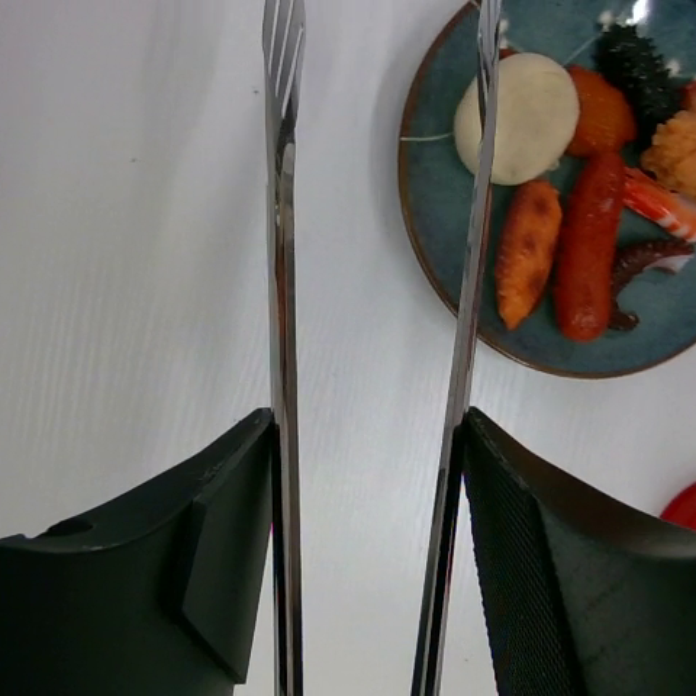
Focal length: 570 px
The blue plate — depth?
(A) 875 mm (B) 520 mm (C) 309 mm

C

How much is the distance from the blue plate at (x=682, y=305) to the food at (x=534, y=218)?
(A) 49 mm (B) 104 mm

B

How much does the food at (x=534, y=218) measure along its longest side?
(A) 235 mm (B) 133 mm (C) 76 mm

C

